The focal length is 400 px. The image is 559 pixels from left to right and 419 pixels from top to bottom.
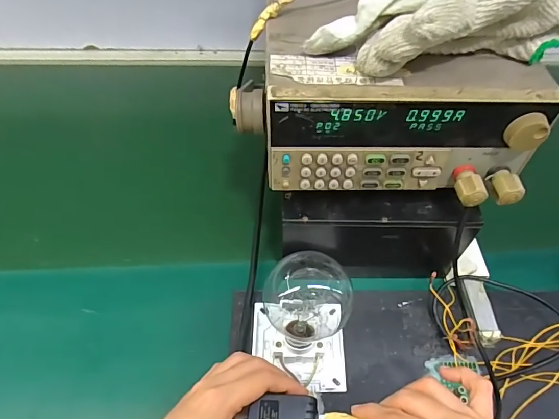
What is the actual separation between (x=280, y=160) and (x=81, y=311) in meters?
0.255

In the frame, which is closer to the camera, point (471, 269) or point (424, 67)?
point (424, 67)

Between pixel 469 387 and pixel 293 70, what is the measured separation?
0.252 m

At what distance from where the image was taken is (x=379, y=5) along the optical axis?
288 millimetres

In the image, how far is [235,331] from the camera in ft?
1.265

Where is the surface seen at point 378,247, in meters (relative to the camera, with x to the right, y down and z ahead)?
(0.111, 0.044, 0.432)

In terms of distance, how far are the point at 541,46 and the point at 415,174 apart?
0.126 meters

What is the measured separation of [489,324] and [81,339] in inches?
15.53

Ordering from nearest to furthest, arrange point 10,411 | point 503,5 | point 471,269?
point 503,5, point 10,411, point 471,269

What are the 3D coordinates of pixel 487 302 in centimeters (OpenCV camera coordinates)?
(21.0, 9.4, 37.9)

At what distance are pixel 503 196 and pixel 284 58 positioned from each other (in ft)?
0.658

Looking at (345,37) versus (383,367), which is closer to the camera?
(345,37)

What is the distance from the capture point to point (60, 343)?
14.97 inches

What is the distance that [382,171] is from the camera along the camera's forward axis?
0.322 m

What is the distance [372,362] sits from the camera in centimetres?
36.4

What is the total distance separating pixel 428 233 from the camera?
1.337 feet

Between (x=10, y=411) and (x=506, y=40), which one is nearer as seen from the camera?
(x=506, y=40)

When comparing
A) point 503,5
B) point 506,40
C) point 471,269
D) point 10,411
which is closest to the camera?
point 503,5

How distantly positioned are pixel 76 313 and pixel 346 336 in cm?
26.8

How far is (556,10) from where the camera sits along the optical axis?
0.278 m

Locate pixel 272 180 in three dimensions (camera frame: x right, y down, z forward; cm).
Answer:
(-0.4, -2.3, 33.1)

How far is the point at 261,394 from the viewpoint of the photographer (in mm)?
261

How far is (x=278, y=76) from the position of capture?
28.9 centimetres
